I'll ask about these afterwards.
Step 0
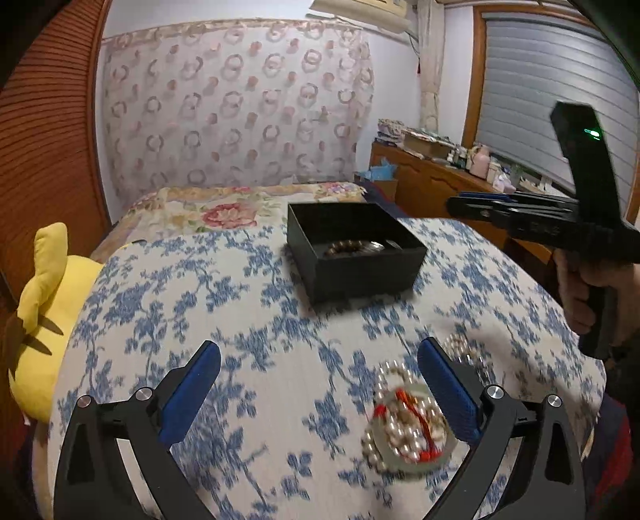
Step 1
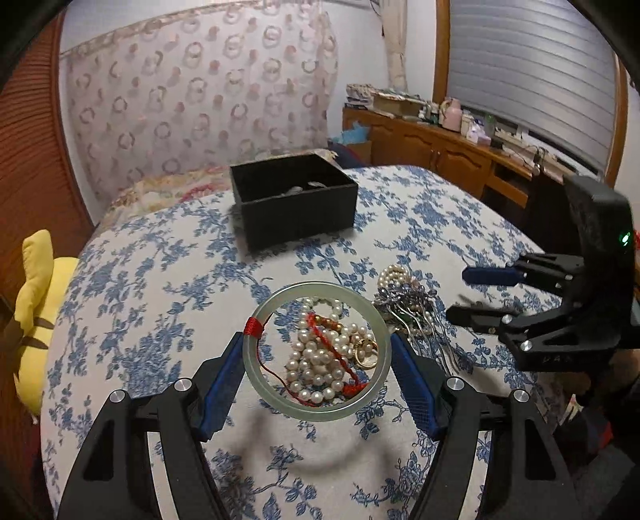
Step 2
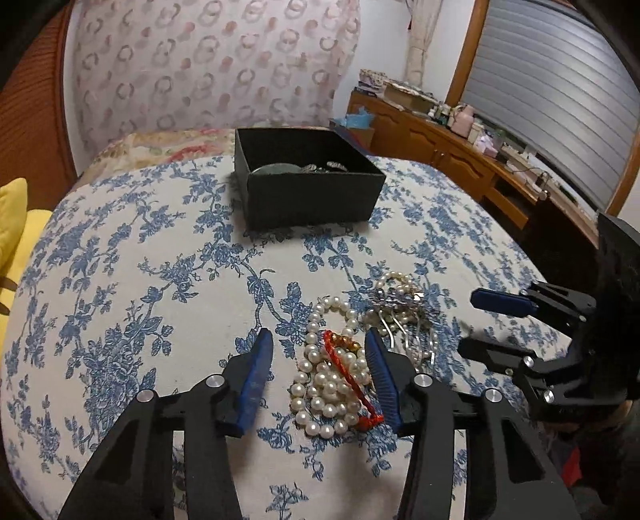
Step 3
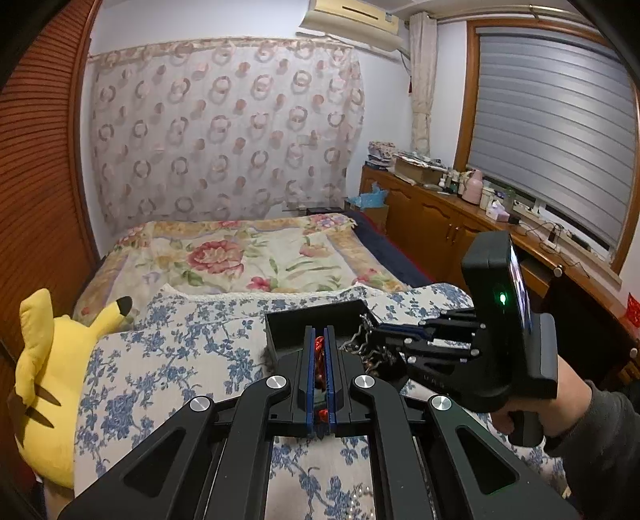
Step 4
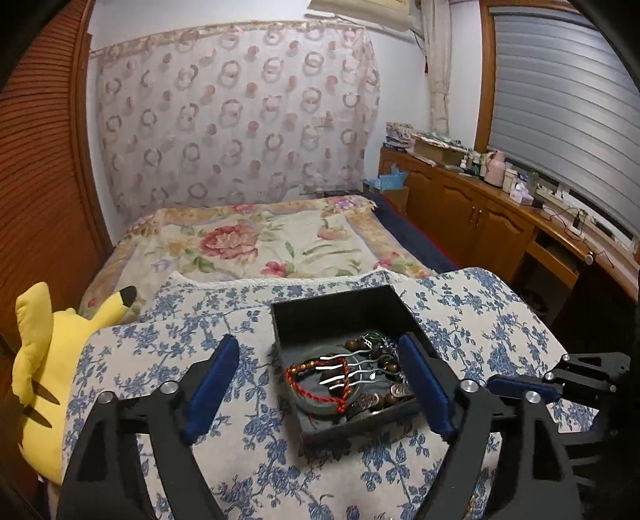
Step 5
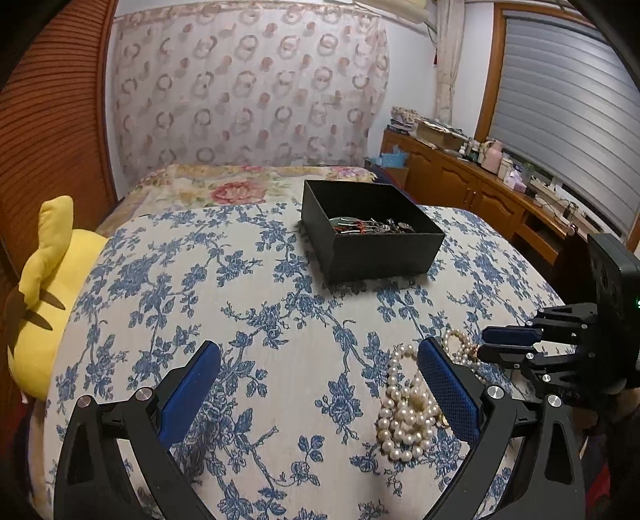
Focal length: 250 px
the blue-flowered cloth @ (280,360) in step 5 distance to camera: 17.1 cm
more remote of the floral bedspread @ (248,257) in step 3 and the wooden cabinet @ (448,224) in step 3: the wooden cabinet
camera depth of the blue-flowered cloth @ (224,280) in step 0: 26.1 cm
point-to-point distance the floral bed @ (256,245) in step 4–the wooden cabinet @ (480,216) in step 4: 125.0 cm
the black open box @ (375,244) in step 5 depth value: 21.9 cm
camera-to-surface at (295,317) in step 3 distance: 29.4 cm
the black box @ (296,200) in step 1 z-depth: 23.7 cm
